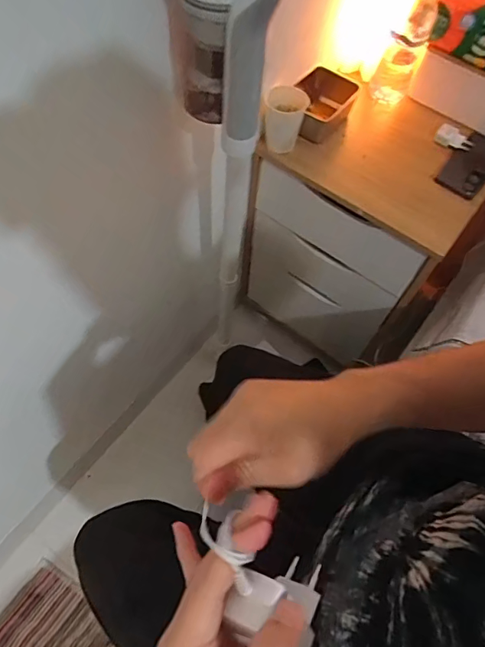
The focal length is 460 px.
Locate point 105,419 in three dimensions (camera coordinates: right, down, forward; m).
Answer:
(-0.305, 0.214, 1.023)

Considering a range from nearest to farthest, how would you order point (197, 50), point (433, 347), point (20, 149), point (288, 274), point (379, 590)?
point (379, 590), point (197, 50), point (20, 149), point (433, 347), point (288, 274)

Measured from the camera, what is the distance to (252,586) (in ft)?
0.856

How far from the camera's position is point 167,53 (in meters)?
0.550

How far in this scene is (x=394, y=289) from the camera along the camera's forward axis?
865 mm

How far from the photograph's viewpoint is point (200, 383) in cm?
119.7

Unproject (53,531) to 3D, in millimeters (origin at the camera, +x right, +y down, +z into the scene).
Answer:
(-432, 476, 1046)

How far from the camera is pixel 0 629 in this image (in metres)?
0.928

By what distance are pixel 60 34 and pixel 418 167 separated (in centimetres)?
60.7

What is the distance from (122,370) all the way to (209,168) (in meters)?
0.498

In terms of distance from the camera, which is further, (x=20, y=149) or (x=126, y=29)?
(x=20, y=149)

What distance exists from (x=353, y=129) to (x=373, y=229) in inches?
8.22

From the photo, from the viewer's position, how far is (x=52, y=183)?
0.734 meters

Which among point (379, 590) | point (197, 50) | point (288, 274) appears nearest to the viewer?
point (379, 590)

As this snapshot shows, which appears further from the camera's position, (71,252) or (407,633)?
(71,252)

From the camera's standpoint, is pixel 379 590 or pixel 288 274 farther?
pixel 288 274

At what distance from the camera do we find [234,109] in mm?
559

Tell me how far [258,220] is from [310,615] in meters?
0.818

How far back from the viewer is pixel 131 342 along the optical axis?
0.992 m

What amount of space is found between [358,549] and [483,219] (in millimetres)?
751

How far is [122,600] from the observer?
56.5 centimetres

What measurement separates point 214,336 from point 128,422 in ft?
0.959

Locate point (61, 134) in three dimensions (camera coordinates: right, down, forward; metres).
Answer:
(-0.265, -0.278, 0.672)
